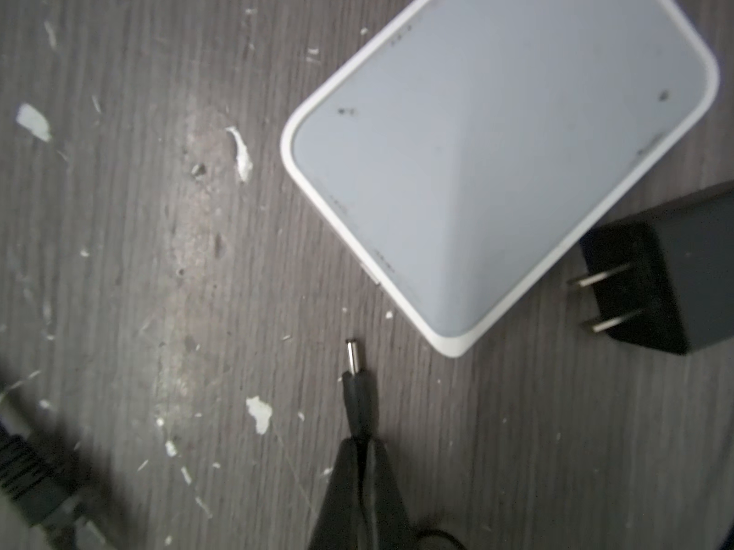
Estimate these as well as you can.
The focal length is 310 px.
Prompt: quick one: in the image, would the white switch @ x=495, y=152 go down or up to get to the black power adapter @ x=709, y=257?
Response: Down.

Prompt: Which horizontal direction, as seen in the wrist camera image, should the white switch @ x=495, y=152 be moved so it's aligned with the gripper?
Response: Left.

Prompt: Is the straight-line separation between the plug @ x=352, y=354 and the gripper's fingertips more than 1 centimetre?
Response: Yes.

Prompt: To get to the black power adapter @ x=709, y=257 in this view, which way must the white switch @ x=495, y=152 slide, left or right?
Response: Right.

